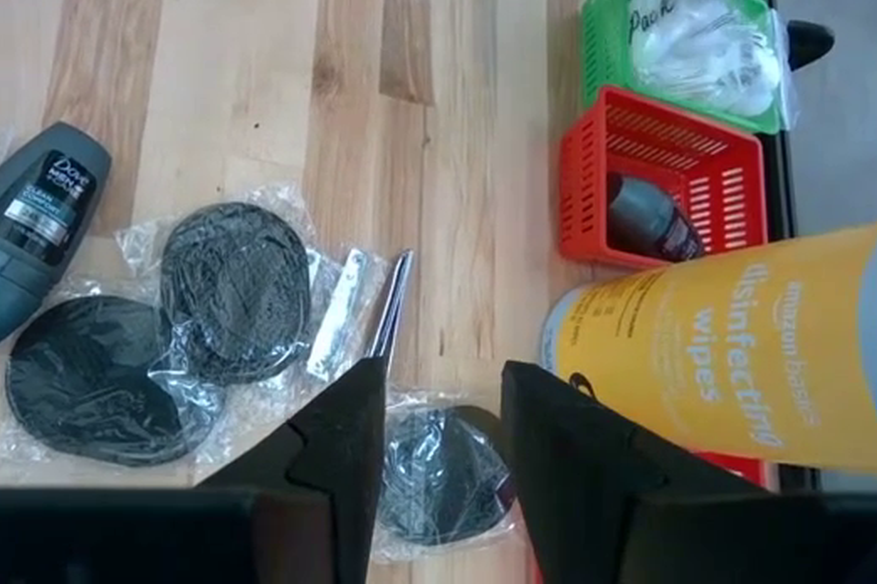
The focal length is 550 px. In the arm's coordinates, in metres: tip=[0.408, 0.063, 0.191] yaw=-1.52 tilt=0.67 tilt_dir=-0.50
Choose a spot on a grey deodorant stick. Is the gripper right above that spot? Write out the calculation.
Grey deodorant stick: at (5, 232)
Spot straight below the gripper: (271, 389)
Error right in the image ≈ -0.117 m
Error up in the image ≈ 0.062 m
Image right, in the arm's axes = (cos(yaw), sin(yaw)) = (cos(-1.52), sin(-1.52)) = (0.051, -0.999)
Image up, in the arm's axes = (-sin(yaw), cos(yaw)) = (0.999, 0.051)
Move = error right × image right + error up × image up = -0.117 × (0.051, -0.999) + 0.062 × (0.999, 0.051) = (0.056, 0.120) m
Target = tip + move = (0.408, 0.063) + (0.056, 0.120) = (0.464, 0.183) m
Length of the move = √(0.056² + 0.120²) = 0.132 m
Lined up (within 0.02 m)? 0.132 ≥ 0.02, so no
